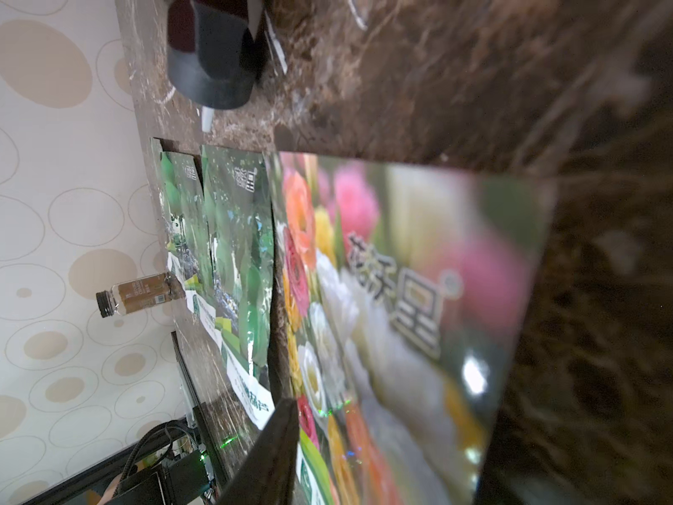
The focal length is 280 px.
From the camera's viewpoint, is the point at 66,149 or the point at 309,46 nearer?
the point at 309,46

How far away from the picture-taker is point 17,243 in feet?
1.56

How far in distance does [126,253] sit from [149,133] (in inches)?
12.05

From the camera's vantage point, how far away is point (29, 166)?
45.4 centimetres

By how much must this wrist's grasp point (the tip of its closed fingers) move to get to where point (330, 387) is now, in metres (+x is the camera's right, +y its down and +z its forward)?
(-0.004, 0.003, 0.024)

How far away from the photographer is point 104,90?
478 millimetres

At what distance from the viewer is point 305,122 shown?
105 millimetres

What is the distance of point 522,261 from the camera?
56 millimetres

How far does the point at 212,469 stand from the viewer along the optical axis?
0.47 metres

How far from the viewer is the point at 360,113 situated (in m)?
0.08

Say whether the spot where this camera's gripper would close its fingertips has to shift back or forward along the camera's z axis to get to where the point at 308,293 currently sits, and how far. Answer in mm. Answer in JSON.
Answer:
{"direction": "forward", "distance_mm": 27}

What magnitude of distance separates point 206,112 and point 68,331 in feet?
2.21

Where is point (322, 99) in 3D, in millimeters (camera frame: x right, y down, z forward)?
(-5, -48, 95)

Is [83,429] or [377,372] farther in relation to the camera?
[83,429]

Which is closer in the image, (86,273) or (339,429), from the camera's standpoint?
(339,429)

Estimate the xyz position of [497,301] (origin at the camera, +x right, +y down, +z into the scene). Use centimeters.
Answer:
(3.5, 1.0, 6.1)

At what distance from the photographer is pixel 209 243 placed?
0.24 metres

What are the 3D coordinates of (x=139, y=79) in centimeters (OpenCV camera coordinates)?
(-25.6, -20.9, 36.7)

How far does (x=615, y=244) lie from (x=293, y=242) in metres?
0.10

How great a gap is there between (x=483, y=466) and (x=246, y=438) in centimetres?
27.7

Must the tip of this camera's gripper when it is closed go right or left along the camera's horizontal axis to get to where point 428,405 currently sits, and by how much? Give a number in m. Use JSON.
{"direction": "right", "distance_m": 0.024}

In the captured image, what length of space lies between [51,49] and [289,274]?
579 millimetres

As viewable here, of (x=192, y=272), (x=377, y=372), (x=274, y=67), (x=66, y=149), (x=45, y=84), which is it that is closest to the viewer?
(x=377, y=372)

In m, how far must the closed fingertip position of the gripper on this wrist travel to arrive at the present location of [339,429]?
0.03

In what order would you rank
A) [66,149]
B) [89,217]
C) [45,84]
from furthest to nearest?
[89,217], [66,149], [45,84]

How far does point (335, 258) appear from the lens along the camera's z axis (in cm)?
10.2

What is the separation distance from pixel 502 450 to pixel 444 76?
82 millimetres
